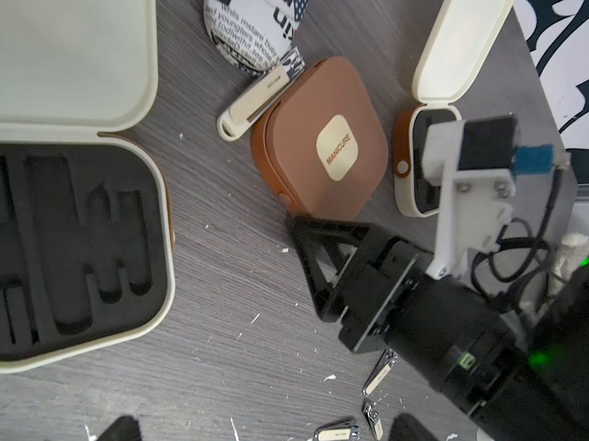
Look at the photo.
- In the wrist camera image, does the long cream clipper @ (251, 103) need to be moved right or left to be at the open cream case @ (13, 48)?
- left
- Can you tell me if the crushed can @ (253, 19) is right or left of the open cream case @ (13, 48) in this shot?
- right
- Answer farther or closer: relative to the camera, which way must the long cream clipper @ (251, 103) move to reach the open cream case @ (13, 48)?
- closer
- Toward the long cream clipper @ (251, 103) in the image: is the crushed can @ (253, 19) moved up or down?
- down
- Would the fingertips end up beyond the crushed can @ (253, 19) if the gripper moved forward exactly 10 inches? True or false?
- true
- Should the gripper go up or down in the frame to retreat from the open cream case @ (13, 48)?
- down
